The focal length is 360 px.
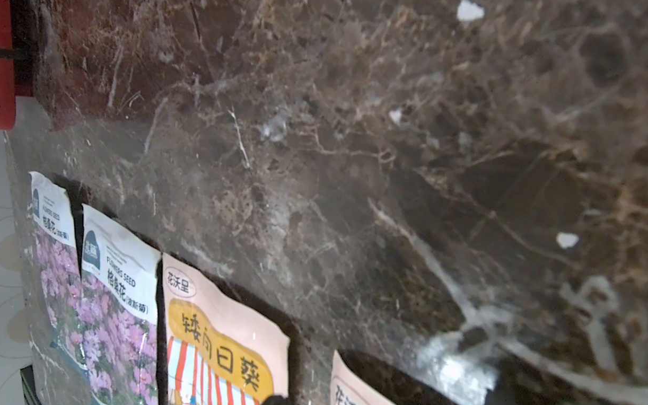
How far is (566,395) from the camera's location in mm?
76

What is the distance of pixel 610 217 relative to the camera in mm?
66

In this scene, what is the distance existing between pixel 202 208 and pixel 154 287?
0.070 m

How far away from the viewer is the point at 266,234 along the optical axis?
153 mm

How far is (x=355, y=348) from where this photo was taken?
124mm

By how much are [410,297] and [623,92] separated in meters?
0.072

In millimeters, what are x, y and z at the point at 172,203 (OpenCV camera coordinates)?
(-78, 1, 208)

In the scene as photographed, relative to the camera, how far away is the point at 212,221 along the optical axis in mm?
182

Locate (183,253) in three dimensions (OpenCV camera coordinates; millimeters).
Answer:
(-73, 26, 207)

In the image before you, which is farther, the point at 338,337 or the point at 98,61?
the point at 98,61

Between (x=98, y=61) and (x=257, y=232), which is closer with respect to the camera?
(x=257, y=232)

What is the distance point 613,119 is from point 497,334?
5.5cm

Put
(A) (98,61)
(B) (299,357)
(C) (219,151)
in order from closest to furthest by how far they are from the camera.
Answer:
(B) (299,357)
(C) (219,151)
(A) (98,61)

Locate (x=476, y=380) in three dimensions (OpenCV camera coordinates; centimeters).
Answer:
(4.3, 4.6, 9.2)

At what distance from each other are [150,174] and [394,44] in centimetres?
17.1

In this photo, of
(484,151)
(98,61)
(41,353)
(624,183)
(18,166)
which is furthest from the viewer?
(41,353)

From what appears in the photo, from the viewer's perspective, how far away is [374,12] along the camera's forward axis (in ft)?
0.341

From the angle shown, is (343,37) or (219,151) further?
(219,151)

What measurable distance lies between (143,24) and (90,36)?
0.255 feet

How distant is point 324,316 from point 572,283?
8.6 cm

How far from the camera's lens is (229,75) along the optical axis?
0.159 metres

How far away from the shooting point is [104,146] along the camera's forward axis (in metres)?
0.269

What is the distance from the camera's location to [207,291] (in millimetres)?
188
